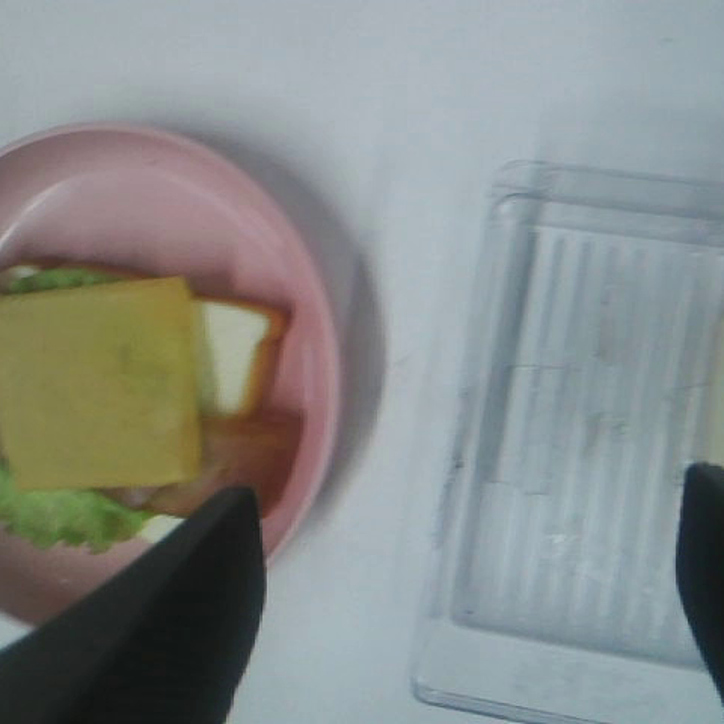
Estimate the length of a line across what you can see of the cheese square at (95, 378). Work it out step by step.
Physical size ≈ 8.0 cm
Endpoints: (86, 287), (107, 487)
Size in the image = sqrt((107 - 86)^2 + (487 - 287)^2) = 201 px
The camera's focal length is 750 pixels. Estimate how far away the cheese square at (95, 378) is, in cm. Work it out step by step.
Distance = focal length * physical size / size in the image = 750 * 8.0 / 201 = 29.9 cm
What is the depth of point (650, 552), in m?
0.315
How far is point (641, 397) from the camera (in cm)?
31.2
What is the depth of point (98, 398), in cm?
30.4
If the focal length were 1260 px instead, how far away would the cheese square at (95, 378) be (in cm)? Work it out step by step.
Distance = focal length * physical size / size in the image = 1260 * 8.0 / 201 = 50.1 cm
